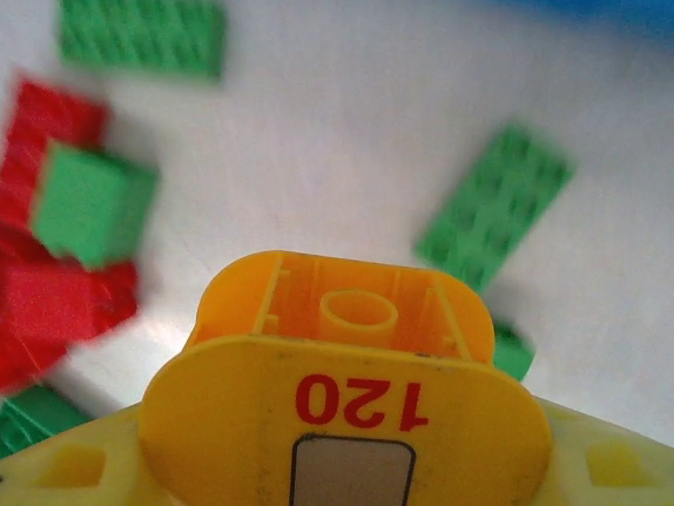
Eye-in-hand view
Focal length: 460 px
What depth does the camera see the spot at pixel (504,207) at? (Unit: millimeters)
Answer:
Somewhere near 177 millimeters.
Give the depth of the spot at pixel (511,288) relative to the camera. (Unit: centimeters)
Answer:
Somewhere near 20.0 centimeters.
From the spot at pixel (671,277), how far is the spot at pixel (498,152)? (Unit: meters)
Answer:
Roughly 0.095 meters in a straight line.
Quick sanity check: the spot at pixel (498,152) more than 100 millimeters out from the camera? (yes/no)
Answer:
Yes
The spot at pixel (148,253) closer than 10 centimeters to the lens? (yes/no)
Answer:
No
